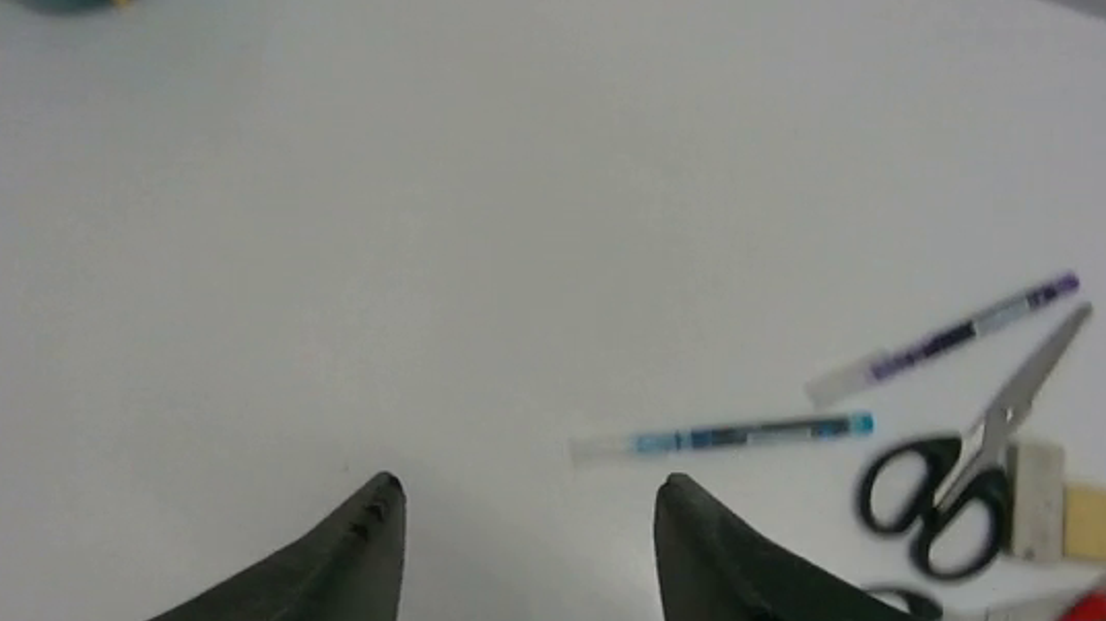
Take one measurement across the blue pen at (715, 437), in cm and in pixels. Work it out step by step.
Actual size ≈ 14.2 cm
Edges: (572, 450), (872, 423)
Size in pixels = √((872 − 572)² + (450 − 423)²) = 301 px
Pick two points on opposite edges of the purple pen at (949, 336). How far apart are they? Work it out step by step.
Actual size ≈ 14.3 cm
Edges: (809, 398), (1077, 280)
Size in pixels = √((1077 − 809)² + (398 − 280)²) = 293 px
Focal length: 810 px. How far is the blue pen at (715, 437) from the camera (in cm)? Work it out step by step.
Distance = focal length × actual size / size in pixels = 810 × 14.2 / 301 = 38.2 cm
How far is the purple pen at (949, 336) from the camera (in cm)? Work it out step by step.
Distance = focal length × actual size / size in pixels = 810 × 14.3 / 293 = 39.5 cm
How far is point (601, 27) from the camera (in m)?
0.464
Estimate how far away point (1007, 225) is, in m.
0.405
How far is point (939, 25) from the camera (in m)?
0.444
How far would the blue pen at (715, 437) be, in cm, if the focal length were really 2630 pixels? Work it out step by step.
Distance = focal length × actual size / size in pixels = 2630 × 14.2 / 301 = 124.1 cm
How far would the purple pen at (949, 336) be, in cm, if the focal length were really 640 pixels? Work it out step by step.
Distance = focal length × actual size / size in pixels = 640 × 14.3 / 293 = 31.2 cm
